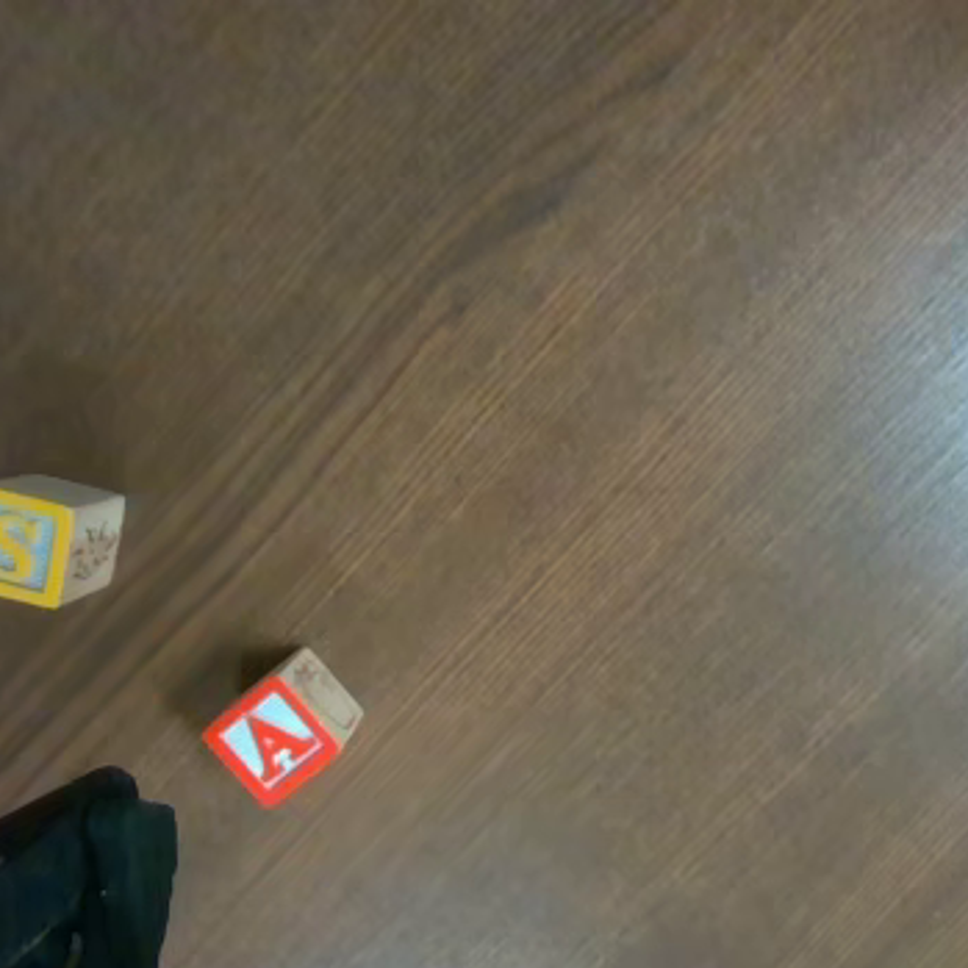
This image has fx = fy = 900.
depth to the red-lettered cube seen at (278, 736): 26.2 centimetres
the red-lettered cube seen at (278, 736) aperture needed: 3.9 centimetres
